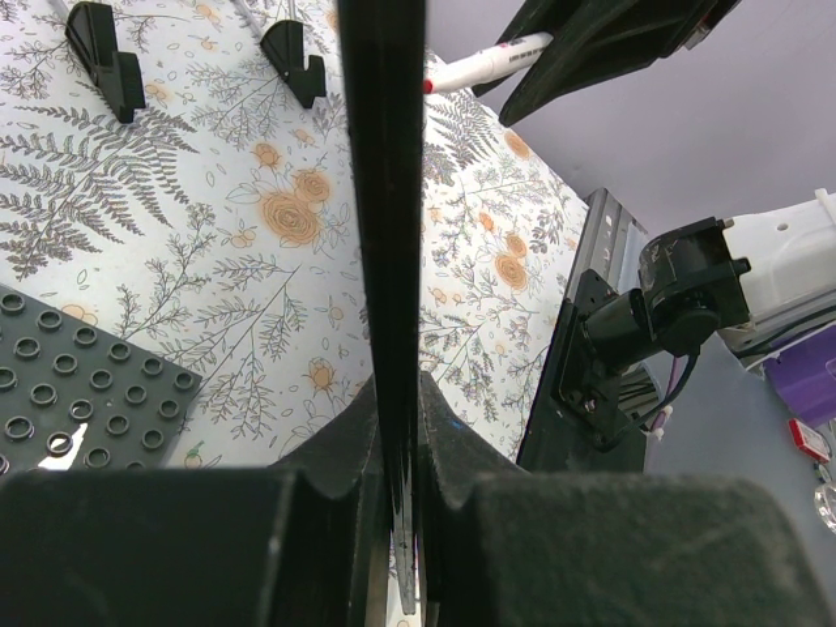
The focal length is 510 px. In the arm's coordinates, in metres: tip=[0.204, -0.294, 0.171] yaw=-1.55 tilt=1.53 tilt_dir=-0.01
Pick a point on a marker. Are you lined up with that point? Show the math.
Marker: at (498, 62)
Going straight down, the gripper lands at: (236, 508)
Gap right in the picture ≈ 0.000 m
Gap up in the picture ≈ 0.093 m
Picture right, in the arm's axes = (cos(yaw), sin(yaw)) = (cos(-1.55), sin(-1.55)) = (0.021, -1.000)
Picture up, in the arm's axes = (-sin(yaw), cos(yaw)) = (1.000, 0.021)
Move = gap right * picture right + gap up * picture up = 0.000 * (0.021, -1.000) + 0.093 * (1.000, 0.021) = (0.093, 0.002) m
New position = tip + move = (0.204, -0.294) + (0.093, 0.002) = (0.297, -0.292) m
Distance to move = sqrt(0.093^2 + 0.002^2) = 0.093 m
Lined up (within 0.02 m)? 0.093 >= 0.02, so no
